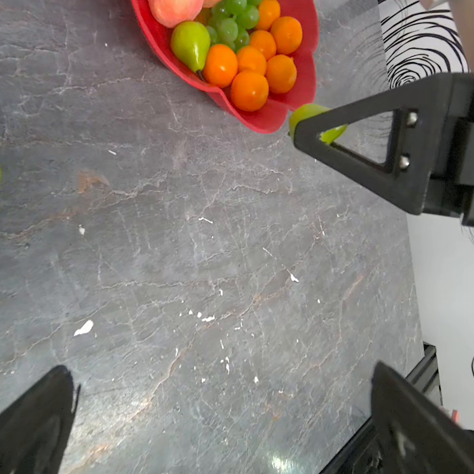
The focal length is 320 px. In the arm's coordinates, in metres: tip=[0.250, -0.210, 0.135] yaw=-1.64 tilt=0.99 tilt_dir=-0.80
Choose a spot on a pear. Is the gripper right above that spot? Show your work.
Pear: pixel (309, 113)
Where the gripper would land: (63, 323)
Error right in the picture ≈ 0.103 m
Error up in the picture ≈ 0.119 m
Picture right, in the arm's axes = (cos(yaw), sin(yaw)) = (cos(-1.64), sin(-1.64)) = (-0.069, -0.998)
Picture up, in the arm's axes = (-sin(yaw), cos(yaw)) = (0.998, -0.069)
Move = error right × picture right + error up × picture up = 0.103 × (-0.069, -0.998) + 0.119 × (0.998, -0.069) = (0.112, -0.111) m
New position = tip + move = (0.250, -0.210) + (0.112, -0.111) = (0.362, -0.321) m
Length of the move = √(0.112² + (-0.111)²) = 0.158 m
Lined up (within 0.02 m)? 0.158 ≥ 0.02, so no
